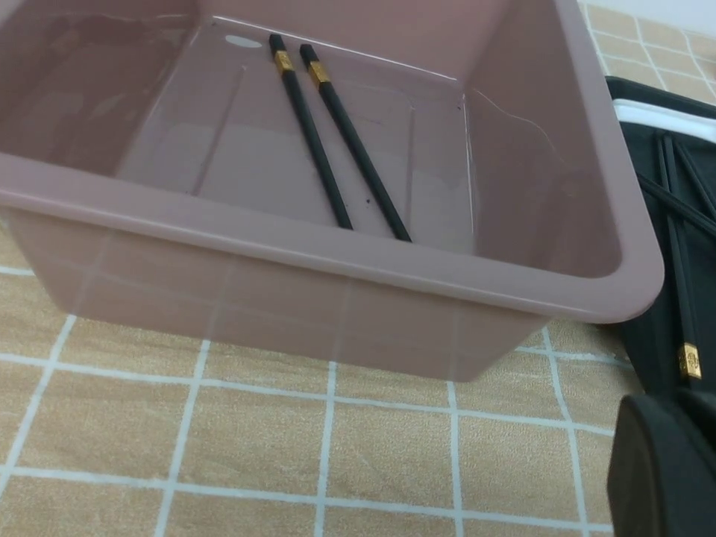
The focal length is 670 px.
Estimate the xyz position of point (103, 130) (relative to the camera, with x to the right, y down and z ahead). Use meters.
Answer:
(-0.106, -0.058, 0.291)

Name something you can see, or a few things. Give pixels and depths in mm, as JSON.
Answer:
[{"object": "box", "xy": [345, 262], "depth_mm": 177}]

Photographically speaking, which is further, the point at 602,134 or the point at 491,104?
the point at 491,104

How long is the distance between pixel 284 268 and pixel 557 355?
0.155m

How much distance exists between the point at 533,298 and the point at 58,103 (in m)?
0.181

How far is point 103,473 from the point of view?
214 millimetres

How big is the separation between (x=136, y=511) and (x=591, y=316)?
14.7 centimetres

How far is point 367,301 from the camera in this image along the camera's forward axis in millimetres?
212

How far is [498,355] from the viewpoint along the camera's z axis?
0.241 metres

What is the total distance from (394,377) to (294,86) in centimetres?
19.3

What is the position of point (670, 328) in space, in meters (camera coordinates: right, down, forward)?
(0.149, 0.029, 0.312)

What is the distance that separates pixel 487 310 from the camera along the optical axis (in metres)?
0.209

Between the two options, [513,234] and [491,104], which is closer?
[513,234]

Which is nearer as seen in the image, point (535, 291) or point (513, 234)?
point (535, 291)

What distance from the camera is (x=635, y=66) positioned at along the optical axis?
0.501 metres

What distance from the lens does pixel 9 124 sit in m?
0.219

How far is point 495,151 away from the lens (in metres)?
0.348

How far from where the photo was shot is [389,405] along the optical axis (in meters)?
0.257
